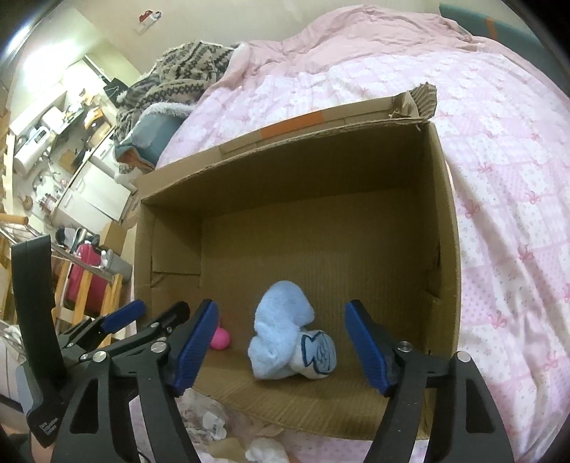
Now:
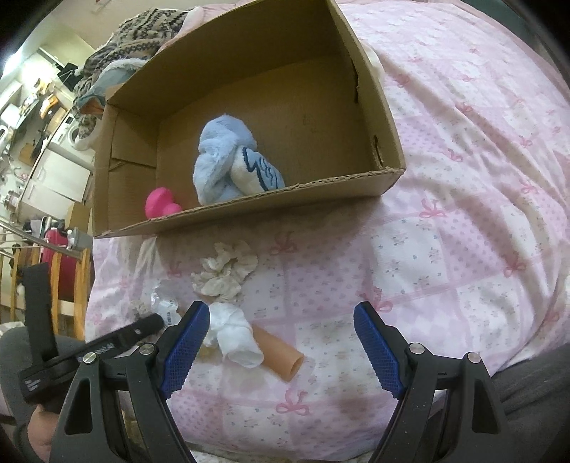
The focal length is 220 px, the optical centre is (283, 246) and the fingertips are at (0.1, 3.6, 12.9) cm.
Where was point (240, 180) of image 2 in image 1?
[296, 370]
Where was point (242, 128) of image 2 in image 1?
[300, 303]
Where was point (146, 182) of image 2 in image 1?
[190, 293]
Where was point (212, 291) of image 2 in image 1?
[259, 433]
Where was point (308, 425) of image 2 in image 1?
out of view
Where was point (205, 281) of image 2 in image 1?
[253, 425]
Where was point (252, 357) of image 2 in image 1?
out of view
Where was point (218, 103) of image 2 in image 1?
[270, 227]
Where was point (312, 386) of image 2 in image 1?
out of view
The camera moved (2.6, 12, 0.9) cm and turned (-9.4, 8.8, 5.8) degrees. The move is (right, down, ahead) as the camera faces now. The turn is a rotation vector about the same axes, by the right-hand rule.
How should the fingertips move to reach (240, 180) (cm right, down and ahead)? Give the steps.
Same point in image 1: (296, 370)
Lens distortion: too large to triangulate
Estimated depth ≈ 15.8 cm
Right of the camera ≈ -3.2 cm
Down from the camera ≈ -5.0 cm
From the fingertips = (right, down, depth) - fingertips = (-3.2, -5.0, 15.8) - (0.1, 3.6, 12.9) = (-3.3, -8.6, 2.9) cm
Is that point where the fingertips would close? no
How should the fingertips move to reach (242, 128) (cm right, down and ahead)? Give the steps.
Same point in image 1: (300, 303)
Lens distortion: too large to triangulate
Estimated depth ≈ 16.7 cm
Right of the camera ≈ -3.5 cm
Down from the camera ≈ -10.2 cm
From the fingertips = (right, down, depth) - fingertips = (-3.5, -10.2, 16.7) - (0.1, 3.6, 12.9) = (-3.6, -13.8, 3.8) cm
Is that point where the fingertips would close? no
